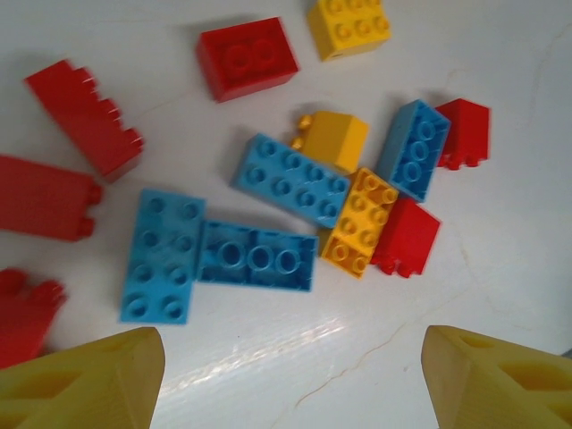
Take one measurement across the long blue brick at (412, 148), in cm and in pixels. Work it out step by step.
Real size ≈ 3.6 cm
Opposite edges: (387, 139), (437, 157)
Size in pixels = √((437 - 387)² + (157 - 139)²) = 53 px
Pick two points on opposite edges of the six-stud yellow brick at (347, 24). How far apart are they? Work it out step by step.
Real size ≈ 4.9 cm
Opposite edges: (311, 32), (385, 16)
Size in pixels = √((385 - 311)² + (32 - 16)²) = 76 px
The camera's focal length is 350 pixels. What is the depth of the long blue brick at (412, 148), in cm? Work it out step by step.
Distance = focal length · real size / size in pixels = 350 · 3.6 / 53 = 23.8 cm
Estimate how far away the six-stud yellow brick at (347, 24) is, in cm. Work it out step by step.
Distance = focal length · real size / size in pixels = 350 · 4.9 / 76 = 22.6 cm
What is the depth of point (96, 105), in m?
0.149
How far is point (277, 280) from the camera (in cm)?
19.3
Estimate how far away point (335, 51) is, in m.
0.217
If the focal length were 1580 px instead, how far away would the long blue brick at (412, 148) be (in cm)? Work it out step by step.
Distance = focal length · real size / size in pixels = 1580 · 3.6 / 53 = 107.3 cm
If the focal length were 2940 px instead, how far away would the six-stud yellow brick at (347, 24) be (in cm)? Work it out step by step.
Distance = focal length · real size / size in pixels = 2940 · 4.9 / 76 = 189.6 cm
